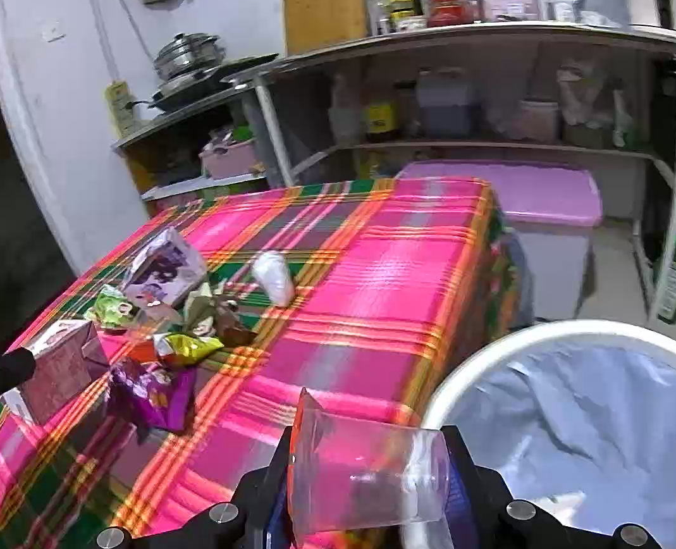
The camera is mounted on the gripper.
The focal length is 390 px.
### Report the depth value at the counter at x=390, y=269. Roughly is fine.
Approx. 310 millimetres

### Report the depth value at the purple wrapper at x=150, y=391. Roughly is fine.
Approx. 212 millimetres

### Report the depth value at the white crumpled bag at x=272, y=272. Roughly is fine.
Approx. 307 millimetres

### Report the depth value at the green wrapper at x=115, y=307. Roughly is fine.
Approx. 350 millimetres

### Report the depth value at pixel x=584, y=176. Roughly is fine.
Approx. 853 millimetres

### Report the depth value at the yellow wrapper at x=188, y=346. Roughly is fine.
Approx. 266 millimetres

